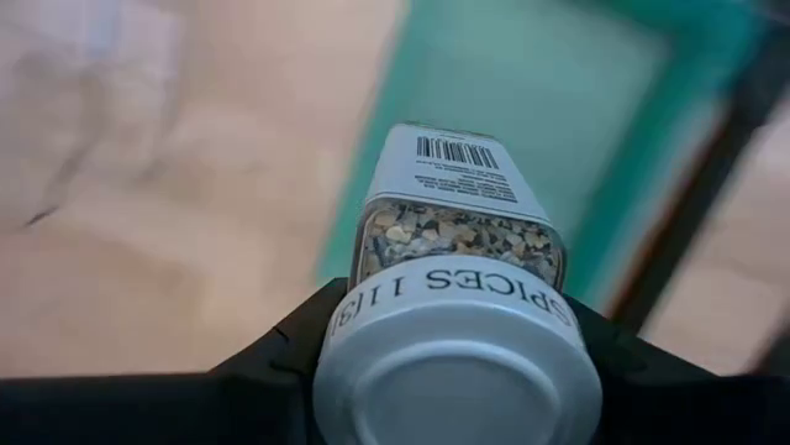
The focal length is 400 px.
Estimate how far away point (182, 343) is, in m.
0.365
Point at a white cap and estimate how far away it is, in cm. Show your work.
Location: (457, 366)
Opposite edges: (322, 350), (585, 350)
Apparent size = 585 − 322 = 263 px
Actual size ≈ 4.0 cm
Distance = focal length × actual size / apparent size = 400 × 4.0 / 263 = 6.1 cm
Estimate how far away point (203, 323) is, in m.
0.359
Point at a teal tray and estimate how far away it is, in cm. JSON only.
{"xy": [585, 79], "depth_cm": 29.0}
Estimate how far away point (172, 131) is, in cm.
31.7
